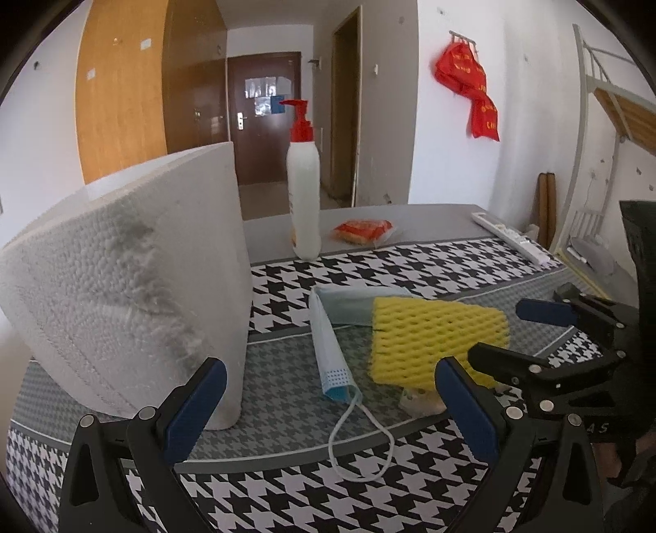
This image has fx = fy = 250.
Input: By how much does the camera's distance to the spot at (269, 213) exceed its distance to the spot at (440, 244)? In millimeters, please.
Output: around 2060 millimetres
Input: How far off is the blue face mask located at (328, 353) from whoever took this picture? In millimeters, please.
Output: around 158 millimetres
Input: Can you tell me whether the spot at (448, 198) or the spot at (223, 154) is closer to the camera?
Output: the spot at (223, 154)
